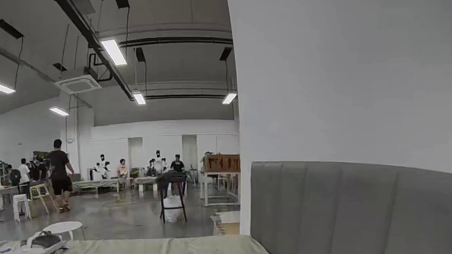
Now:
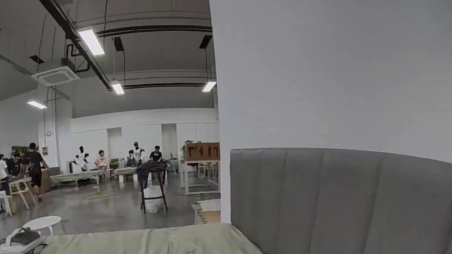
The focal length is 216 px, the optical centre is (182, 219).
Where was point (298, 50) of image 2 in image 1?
[318, 64]
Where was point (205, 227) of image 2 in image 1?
[225, 239]
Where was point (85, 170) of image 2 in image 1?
[105, 178]
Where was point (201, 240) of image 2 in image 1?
[220, 251]
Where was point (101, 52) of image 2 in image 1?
[123, 62]
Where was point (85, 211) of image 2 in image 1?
[104, 218]
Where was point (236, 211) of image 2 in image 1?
[256, 223]
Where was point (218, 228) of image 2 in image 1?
[237, 240]
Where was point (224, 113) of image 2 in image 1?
[244, 125]
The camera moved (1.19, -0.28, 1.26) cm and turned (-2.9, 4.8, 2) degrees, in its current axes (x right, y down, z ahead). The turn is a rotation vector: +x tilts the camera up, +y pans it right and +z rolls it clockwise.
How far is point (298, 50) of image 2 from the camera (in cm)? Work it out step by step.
Same point in image 1: (318, 64)
Lens distortion: too large to triangulate
Depth by eye ≈ 45.1 cm
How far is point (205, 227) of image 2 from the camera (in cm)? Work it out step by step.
Same point in image 1: (225, 239)
Lens distortion: small
Without the rotation = (225, 239) rotated by (2.9, -4.8, -2) degrees = (207, 227)
Parallax in x = 207 - 205 = 2 px, too small to triangulate
Depth by eye ≈ 107.5 cm
